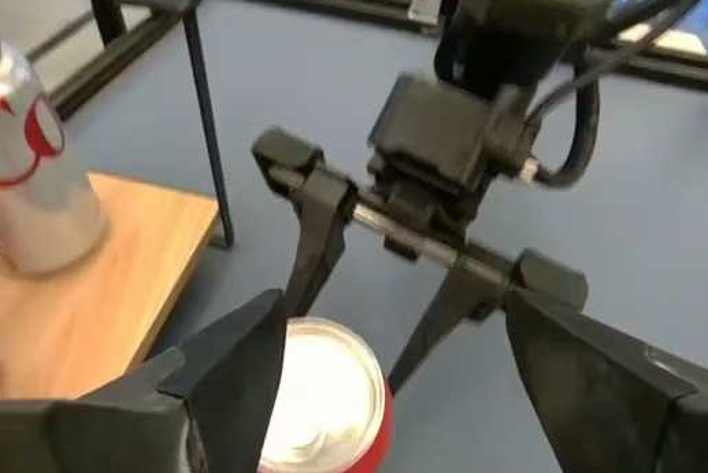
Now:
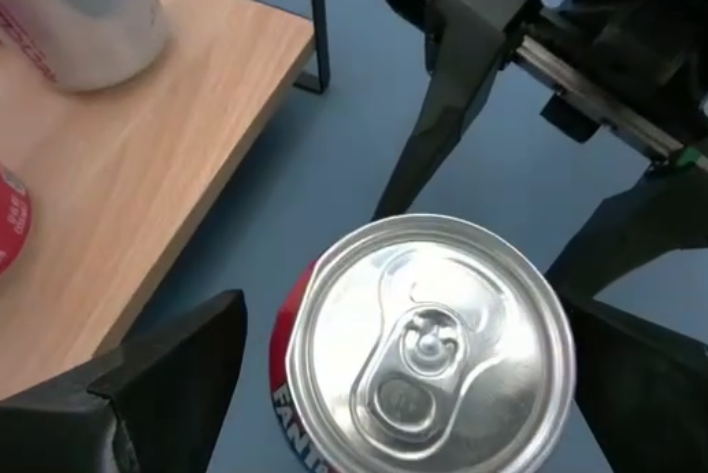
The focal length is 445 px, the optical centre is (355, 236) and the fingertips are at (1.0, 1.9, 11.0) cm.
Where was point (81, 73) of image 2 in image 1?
[38, 258]
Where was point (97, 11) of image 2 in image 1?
[54, 209]
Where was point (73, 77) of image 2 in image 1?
[32, 262]
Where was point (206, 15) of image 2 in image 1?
[134, 202]
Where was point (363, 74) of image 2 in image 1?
[259, 233]
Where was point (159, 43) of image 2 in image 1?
[101, 227]
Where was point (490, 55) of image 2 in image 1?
[329, 221]
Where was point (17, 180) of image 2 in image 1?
out of view
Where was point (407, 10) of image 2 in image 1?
[281, 192]
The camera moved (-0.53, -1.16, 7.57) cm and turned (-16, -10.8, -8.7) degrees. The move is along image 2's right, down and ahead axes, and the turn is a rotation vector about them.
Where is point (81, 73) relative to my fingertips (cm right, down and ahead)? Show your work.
Same point in image 1: (38, 258)
Lens distortion: small
Without the rotation = (38, 258) rotated by (16, 10.8, 8.7) degrees = (151, 97)
Disparity in x = 151 - 81 = 70 px
Pixels from centre = 151 - 355 = -204 px
Depth = (focal length * move right - pixels from centre * move ahead) / disparity = (445 * (-0.53) - (-204) * 7.57) / 70 = (-235.85 - (-1544.28)) / 70 = 1308.43 / 70 = 18.7 cm
Right of the camera: about -11.7 cm
Down from the camera: about -6.9 cm
Offset = (right, down, depth) - fingertips = (-11.7, -6.9, 18.7) - (1.0, 1.9, 11.0) = (-12.7, -8.8, 7.7) cm
Between the fingers? no
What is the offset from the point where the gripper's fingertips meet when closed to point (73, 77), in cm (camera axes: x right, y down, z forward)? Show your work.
Same point in image 1: (32, 262)
Lens distortion: small
Without the rotation = (32, 262) rotated by (16, 10.8, 8.7) degrees = (146, 100)
Disparity in x = 146 - 73 = 73 px
Pixels from centre = 146 - 355 = -209 px
Depth = (focal length * move right - pixels from centre * move ahead) / disparity = (445 * (-0.53) - (-209) * 7.57) / 73 = (-235.85 - (-1582.13)) / 73 = 1346.28 / 73 = 18.4 cm
Right of the camera = (x - centre x) * depth / focal length = (73 - 355) * 18.4 / 445 = -11.7 cm
Down from the camera = (y - centre y) * depth / focal length = (77 - 236) * 18.4 / 445 = -6.6 cm
Offset = (right, down, depth) - fingertips = (-11.7, -6.6, 18.4) - (1.0, 1.9, 11.0) = (-12.7, -8.5, 7.4) cm
Between the fingers? no
